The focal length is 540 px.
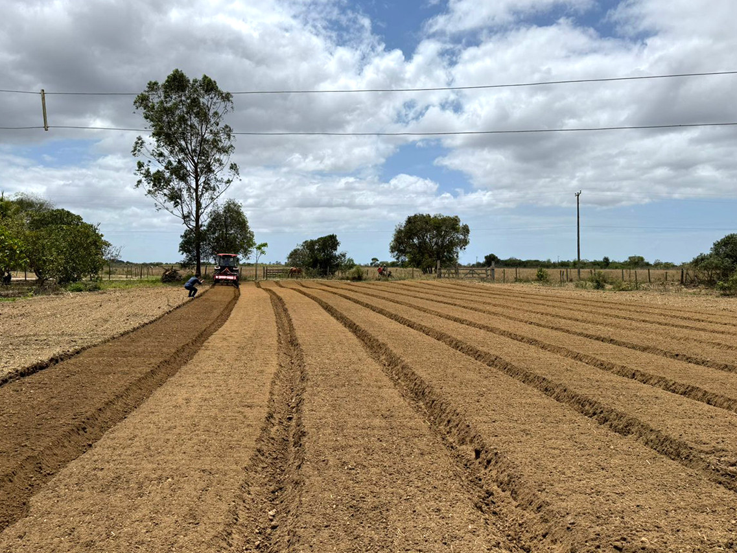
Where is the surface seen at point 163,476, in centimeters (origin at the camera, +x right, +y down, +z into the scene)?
(-183, 178, 483)

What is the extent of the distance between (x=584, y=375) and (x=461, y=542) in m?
5.78

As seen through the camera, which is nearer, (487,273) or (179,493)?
(179,493)

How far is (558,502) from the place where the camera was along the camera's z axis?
4285mm

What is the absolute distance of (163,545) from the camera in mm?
3663

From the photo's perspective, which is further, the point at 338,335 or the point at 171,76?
the point at 171,76

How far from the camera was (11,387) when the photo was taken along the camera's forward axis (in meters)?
7.99

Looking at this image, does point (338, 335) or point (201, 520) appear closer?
point (201, 520)

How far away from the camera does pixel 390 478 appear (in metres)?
4.81

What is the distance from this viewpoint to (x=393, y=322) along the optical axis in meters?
16.5

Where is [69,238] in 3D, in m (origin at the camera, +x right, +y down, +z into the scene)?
(-17.64, -2.25, 32.12)

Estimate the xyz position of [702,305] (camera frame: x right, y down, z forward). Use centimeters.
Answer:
(1388, 122, 2189)

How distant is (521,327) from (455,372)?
6279 millimetres

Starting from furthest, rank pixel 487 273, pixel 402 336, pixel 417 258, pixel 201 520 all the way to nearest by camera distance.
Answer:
pixel 417 258 → pixel 487 273 → pixel 402 336 → pixel 201 520

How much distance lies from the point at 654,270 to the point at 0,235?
7147cm

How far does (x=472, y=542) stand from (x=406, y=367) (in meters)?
5.94

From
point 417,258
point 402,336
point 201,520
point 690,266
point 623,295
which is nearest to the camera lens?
point 201,520

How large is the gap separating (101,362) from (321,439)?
5.95m

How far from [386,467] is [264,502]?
46.4 inches

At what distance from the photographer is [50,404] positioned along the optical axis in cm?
703

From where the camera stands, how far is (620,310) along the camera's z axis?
1928 cm

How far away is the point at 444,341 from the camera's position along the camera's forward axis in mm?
12854

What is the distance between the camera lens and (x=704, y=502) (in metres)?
4.31
